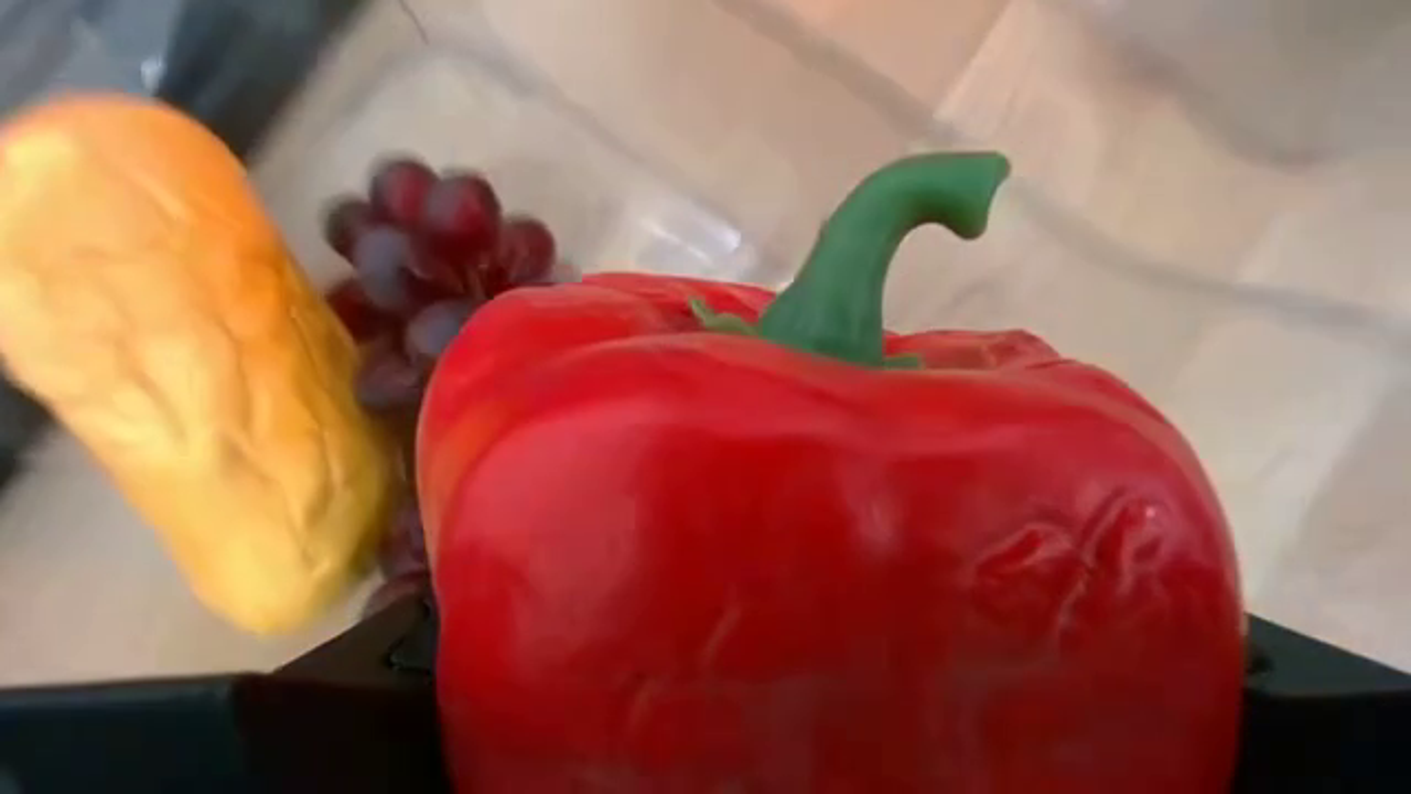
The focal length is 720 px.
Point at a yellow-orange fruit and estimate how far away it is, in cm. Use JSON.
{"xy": [190, 351], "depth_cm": 13.8}
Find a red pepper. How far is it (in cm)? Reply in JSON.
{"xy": [827, 550], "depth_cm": 5.5}
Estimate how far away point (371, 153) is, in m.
0.208
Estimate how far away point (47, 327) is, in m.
0.134
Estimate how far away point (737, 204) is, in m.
0.203
